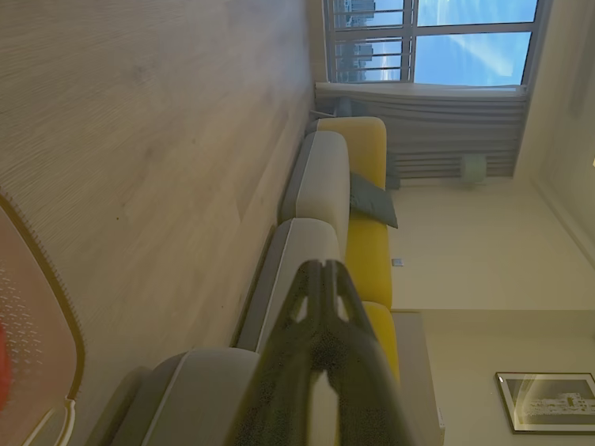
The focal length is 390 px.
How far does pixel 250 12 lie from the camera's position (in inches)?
70.02

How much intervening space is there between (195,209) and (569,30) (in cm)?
381.8

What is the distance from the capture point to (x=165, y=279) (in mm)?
1019

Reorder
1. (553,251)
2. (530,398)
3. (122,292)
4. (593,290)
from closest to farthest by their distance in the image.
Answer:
(122,292), (530,398), (593,290), (553,251)

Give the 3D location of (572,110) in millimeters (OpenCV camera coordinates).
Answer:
(2658, -1100, 3495)

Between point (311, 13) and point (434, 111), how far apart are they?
1.545m

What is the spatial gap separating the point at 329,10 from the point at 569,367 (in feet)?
12.230

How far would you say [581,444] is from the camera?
6.793 ft

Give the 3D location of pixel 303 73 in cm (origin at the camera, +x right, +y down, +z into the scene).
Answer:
(4.7, -128.0, 332.3)

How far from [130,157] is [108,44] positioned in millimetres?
228

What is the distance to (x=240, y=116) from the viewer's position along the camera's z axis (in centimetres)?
162.5

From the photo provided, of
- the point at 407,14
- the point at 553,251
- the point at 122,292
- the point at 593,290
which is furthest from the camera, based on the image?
the point at 407,14

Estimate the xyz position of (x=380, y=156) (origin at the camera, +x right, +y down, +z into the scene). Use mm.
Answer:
(715, -579, 3297)

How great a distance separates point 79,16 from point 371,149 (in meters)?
2.757

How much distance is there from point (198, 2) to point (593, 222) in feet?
11.558

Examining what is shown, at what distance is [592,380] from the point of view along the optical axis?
2373mm

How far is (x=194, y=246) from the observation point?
3.877 ft

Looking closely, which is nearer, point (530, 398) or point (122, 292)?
point (122, 292)

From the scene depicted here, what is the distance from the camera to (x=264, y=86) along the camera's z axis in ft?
6.643

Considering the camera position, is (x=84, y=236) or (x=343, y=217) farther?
(x=343, y=217)

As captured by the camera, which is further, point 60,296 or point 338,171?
point 338,171

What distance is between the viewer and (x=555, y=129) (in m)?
3.692

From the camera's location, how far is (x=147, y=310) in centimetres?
93.6
